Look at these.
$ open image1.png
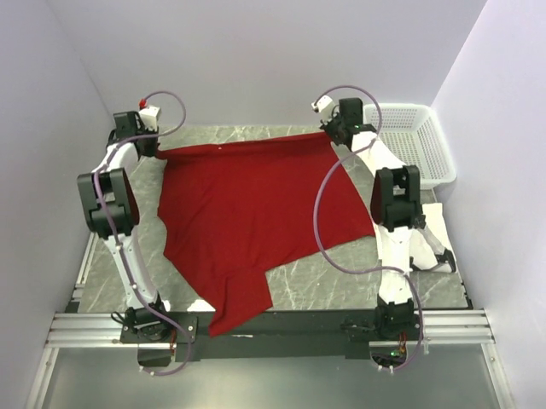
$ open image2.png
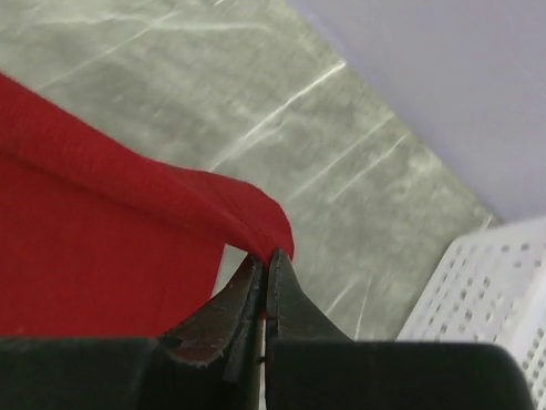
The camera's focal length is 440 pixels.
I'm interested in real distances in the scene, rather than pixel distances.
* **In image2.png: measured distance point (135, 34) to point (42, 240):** 10.7 cm
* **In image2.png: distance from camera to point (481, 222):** 31.0 cm
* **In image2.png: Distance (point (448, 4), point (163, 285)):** 18.7 cm
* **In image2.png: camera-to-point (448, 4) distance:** 19.2 cm
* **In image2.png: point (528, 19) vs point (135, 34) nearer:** Point (528, 19)
